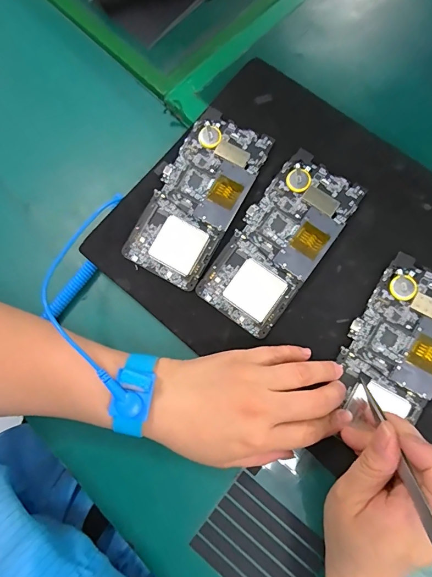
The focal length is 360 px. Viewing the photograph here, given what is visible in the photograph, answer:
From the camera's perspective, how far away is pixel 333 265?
1.005 ft

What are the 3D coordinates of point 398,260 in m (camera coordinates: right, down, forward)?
(0.150, -0.023, 0.296)

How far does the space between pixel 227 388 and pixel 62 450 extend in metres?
0.16

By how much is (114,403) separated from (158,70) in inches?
12.64

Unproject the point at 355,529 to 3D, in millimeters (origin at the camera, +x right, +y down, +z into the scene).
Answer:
(85, 146, 219)

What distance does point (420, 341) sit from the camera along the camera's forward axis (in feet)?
0.93

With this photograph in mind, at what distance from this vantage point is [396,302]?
0.29 meters

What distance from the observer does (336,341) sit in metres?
0.30

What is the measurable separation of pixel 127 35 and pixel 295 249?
28.7 cm

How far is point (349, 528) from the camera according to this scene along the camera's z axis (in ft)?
0.73

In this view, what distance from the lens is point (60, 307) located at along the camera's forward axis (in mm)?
329

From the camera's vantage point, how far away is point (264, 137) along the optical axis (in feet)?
1.05

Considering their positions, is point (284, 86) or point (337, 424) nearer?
point (337, 424)

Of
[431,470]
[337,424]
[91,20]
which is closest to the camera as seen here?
[431,470]

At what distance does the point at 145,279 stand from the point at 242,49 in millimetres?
250

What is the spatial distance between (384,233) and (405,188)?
43 millimetres

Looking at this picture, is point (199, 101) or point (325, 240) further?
point (199, 101)

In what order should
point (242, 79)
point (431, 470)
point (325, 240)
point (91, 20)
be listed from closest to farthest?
point (431, 470)
point (325, 240)
point (242, 79)
point (91, 20)

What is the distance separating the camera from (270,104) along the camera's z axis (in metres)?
0.34

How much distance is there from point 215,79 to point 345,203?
18.2 centimetres

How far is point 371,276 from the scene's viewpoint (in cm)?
30.2

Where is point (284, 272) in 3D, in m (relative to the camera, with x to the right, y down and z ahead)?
(0.058, -0.014, 0.307)

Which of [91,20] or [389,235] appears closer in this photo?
[389,235]
